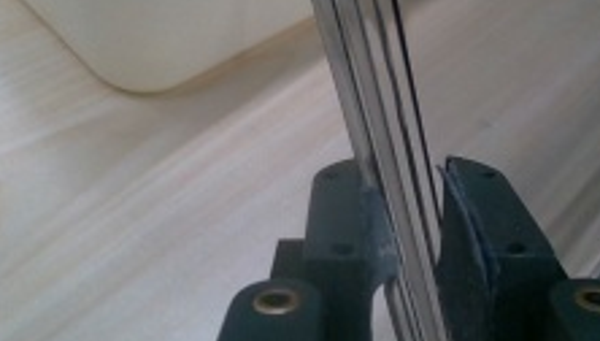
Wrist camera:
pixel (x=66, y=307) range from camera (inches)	7.8
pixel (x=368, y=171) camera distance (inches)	3.4
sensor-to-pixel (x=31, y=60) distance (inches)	10.2
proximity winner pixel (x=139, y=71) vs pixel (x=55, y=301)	pixel (x=55, y=301)
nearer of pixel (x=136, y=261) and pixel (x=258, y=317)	pixel (x=258, y=317)
